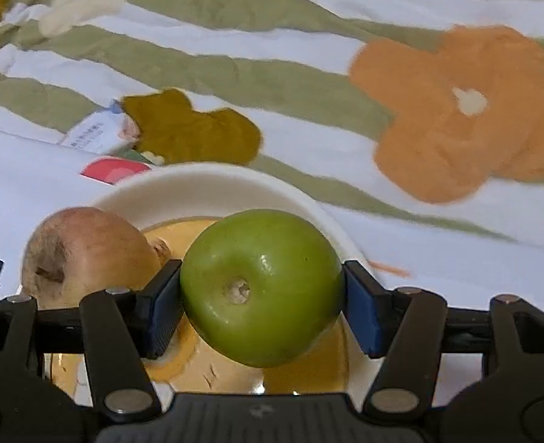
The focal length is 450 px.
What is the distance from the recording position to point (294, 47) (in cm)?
55.1

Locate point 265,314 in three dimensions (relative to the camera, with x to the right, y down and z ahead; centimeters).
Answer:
(-0.1, 2.4, 11.6)

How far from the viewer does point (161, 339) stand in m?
0.109

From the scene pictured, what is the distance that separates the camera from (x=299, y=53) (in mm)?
541

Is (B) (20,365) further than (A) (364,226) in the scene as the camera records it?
No

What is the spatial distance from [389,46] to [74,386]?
0.496 metres

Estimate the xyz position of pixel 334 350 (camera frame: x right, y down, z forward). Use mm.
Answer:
(29, 61, 204)

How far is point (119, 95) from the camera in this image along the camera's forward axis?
61.3cm

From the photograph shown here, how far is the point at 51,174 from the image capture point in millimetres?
312

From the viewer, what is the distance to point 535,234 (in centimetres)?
38.8

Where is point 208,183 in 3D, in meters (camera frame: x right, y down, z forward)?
(-0.034, -0.020, 0.237)

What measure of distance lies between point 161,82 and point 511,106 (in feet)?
1.531

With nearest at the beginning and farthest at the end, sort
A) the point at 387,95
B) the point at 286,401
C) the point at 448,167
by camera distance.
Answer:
the point at 286,401
the point at 448,167
the point at 387,95

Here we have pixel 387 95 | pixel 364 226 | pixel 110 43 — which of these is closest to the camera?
pixel 364 226

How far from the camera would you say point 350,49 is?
52.4 cm

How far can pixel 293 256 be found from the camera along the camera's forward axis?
0.119 m

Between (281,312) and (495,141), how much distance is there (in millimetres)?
403

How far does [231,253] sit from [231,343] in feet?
0.080

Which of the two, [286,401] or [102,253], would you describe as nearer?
[286,401]

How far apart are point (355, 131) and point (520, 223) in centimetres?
20.3

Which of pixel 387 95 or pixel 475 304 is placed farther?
pixel 387 95

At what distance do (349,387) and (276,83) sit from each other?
1.376 ft

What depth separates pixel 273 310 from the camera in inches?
4.54
